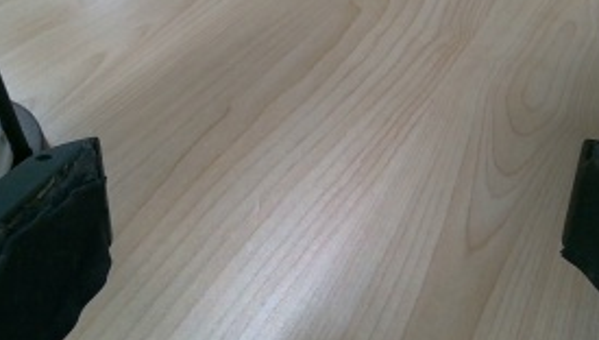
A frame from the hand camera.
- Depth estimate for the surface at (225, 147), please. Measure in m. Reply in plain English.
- I'd say 0.22 m.
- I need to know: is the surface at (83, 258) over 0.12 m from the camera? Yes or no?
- no
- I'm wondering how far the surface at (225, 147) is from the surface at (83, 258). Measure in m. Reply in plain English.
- Straight line: 0.14 m.
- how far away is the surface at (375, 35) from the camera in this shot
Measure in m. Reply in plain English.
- Maybe 0.29 m.
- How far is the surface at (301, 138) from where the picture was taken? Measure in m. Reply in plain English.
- About 0.22 m from the camera.
